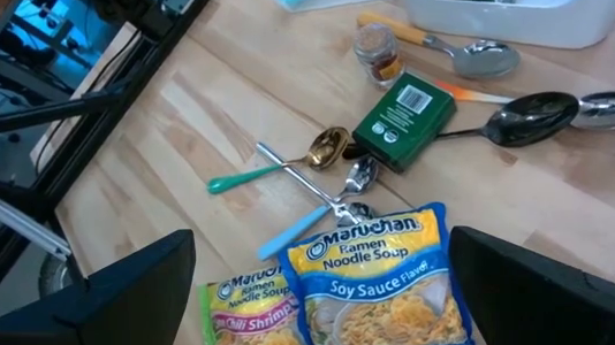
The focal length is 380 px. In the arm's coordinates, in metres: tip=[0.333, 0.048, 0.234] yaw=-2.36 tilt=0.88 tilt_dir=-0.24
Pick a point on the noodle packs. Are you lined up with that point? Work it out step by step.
Noodle packs: at (377, 282)
Going straight down, the gripper lands at: (464, 295)
Offset right in the image ≈ -0.057 m
Offset up in the image ≈ 0.010 m
Image right, in the arm's axes = (cos(yaw), sin(yaw)) = (cos(-2.36), sin(-2.36)) = (-0.710, -0.704)
Image up, in the arm's axes = (-sin(yaw), cos(yaw)) = (0.704, -0.710)
Move = offset right · image right + offset up · image up = -0.057 · (-0.710, -0.704) + 0.010 · (0.704, -0.710) = (0.048, 0.033) m
Goal = tip + move = (0.333, 0.048) + (0.048, 0.033) = (0.381, 0.081) m
Distance to move = √(0.048² + 0.033²) = 0.058 m
Lined up (within 0.02 m)? 0.058 ≥ 0.02, so no
